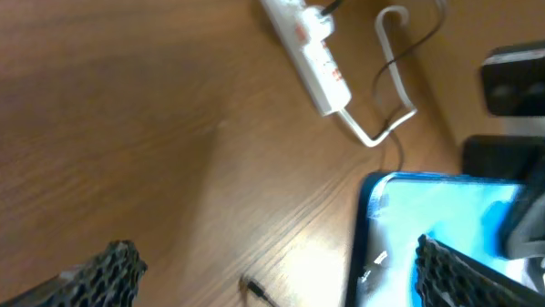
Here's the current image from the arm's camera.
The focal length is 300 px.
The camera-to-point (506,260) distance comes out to 15 cm.
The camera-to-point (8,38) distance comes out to 23 cm.
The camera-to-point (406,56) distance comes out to 71 cm.
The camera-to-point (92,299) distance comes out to 8 cm.
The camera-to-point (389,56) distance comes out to 64 cm.
